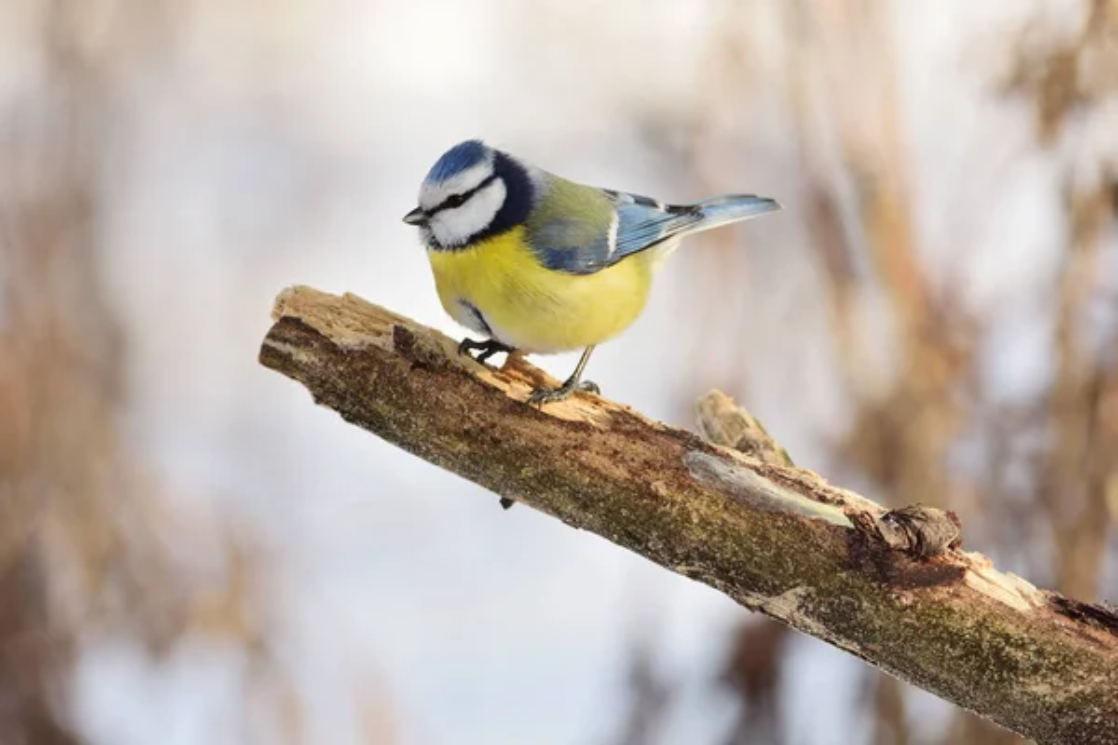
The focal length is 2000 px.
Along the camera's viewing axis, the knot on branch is 53 cm out.
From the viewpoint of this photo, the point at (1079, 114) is 70 cm away.
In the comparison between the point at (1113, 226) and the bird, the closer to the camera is the bird.
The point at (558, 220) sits 61 cm from the camera.
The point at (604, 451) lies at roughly 55 cm from the camera.
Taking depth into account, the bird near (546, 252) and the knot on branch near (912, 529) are 15 cm apart.
